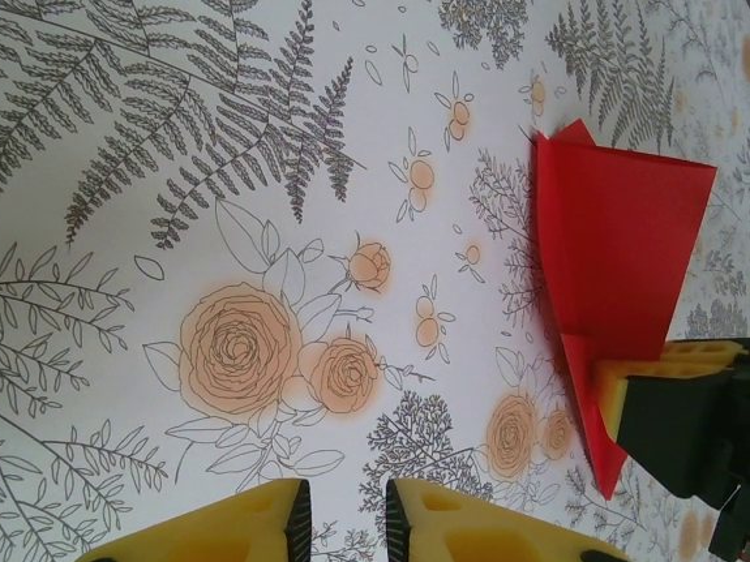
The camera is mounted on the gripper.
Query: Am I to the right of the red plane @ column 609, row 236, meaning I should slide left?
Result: no
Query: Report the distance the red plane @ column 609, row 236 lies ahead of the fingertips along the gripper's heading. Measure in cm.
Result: 15.9
